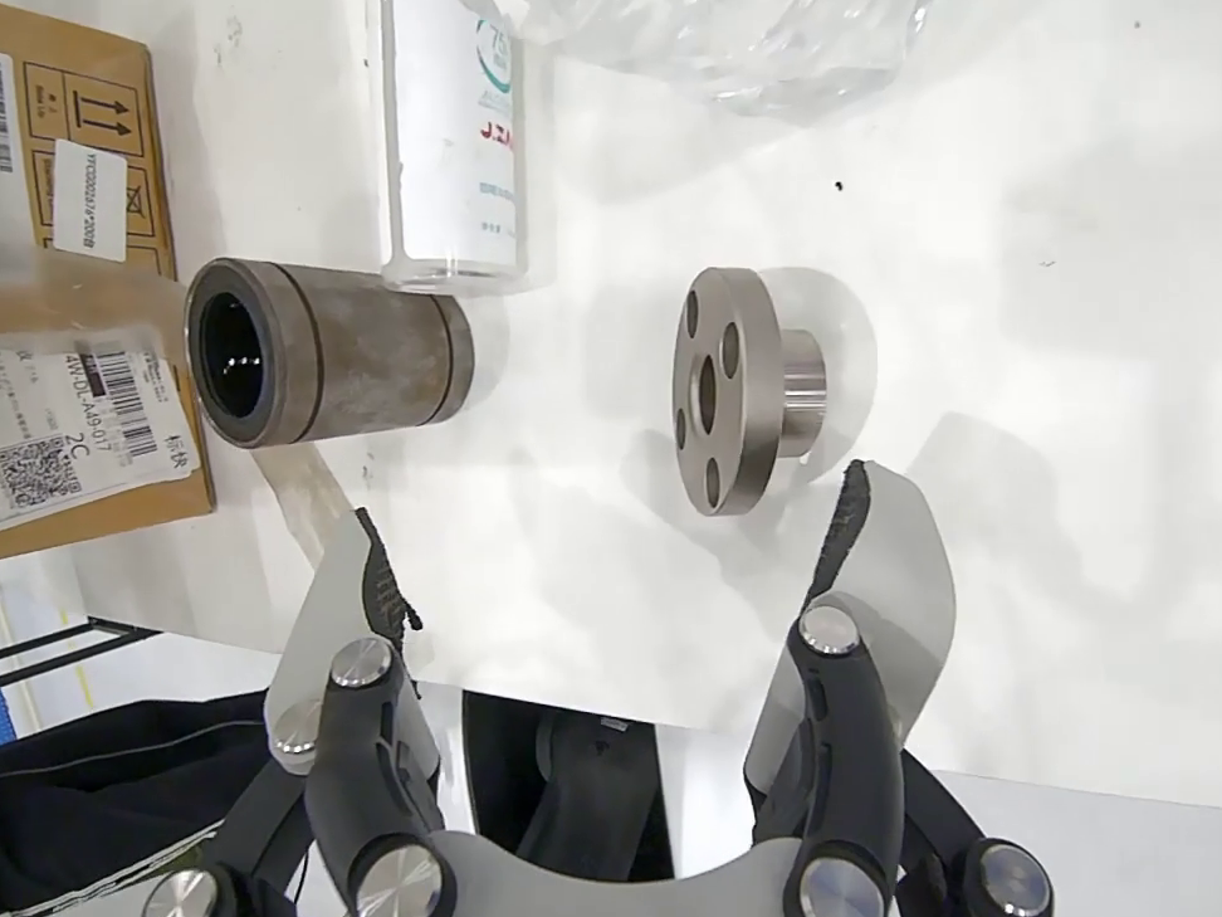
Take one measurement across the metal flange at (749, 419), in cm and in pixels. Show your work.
Physical size ≈ 5.0 cm
Endpoints: (749, 271), (749, 510)
Size in pixels = 510 − 271 = 239 px
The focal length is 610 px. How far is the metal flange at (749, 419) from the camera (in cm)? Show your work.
Depth = focal length × physical size / size in pixels = 610 × 5.0 / 239 = 12.8 cm
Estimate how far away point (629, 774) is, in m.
0.724
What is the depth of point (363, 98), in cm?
21.5
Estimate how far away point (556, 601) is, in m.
0.211
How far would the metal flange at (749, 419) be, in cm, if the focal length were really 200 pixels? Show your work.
Depth = focal length × physical size / size in pixels = 200 × 5.0 / 239 = 4.2 cm
